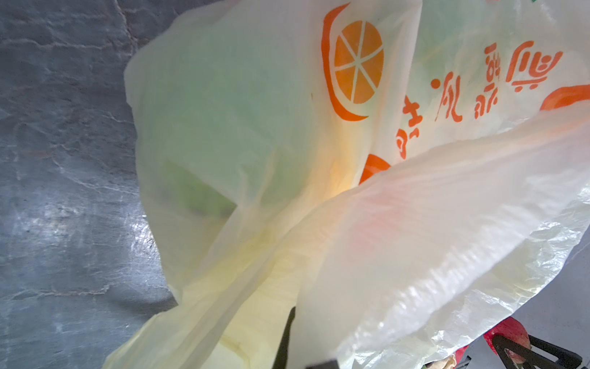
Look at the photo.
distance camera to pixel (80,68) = 10 cm
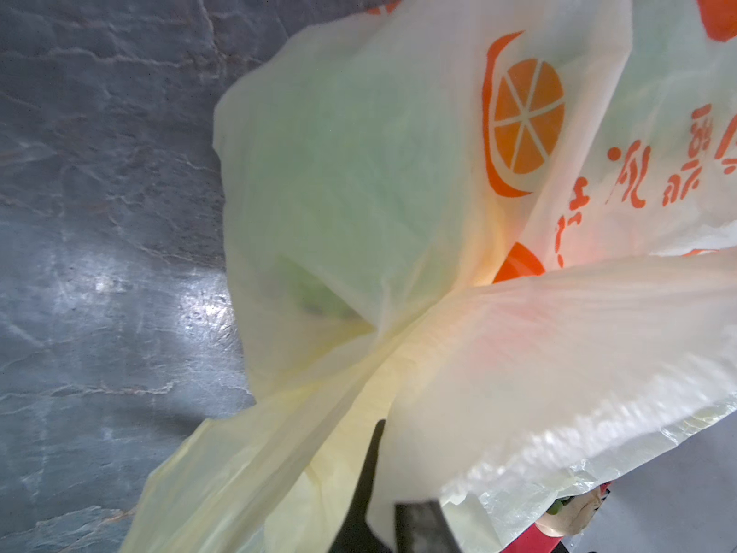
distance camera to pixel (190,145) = 10 cm
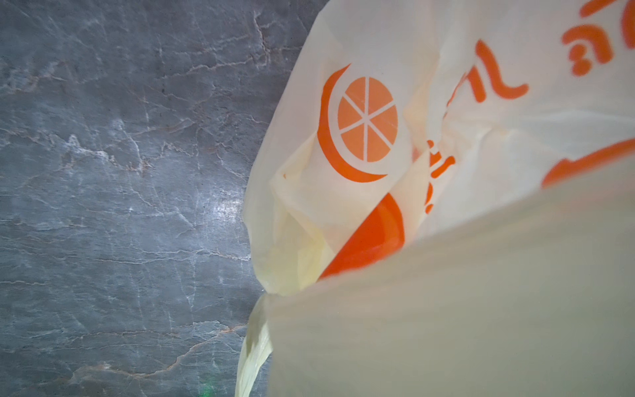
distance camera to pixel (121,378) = 18 cm
